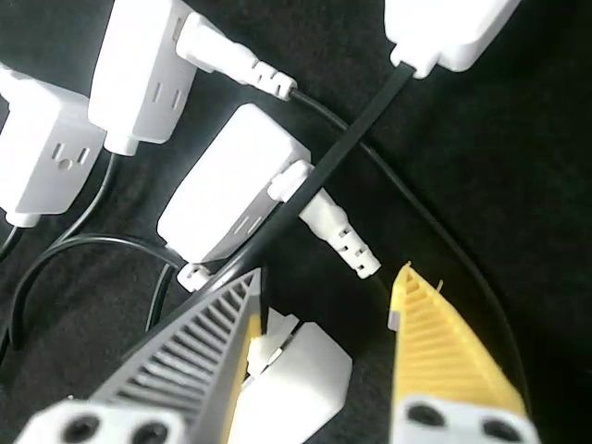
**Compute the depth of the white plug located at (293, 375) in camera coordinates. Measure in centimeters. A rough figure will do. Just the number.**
12

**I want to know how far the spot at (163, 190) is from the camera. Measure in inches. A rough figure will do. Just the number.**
6

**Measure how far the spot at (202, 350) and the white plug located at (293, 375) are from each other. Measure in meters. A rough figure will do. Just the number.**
0.04

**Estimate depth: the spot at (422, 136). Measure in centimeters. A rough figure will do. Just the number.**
13

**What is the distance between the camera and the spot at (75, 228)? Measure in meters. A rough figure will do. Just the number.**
0.16

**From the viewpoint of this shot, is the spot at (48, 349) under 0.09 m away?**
nope

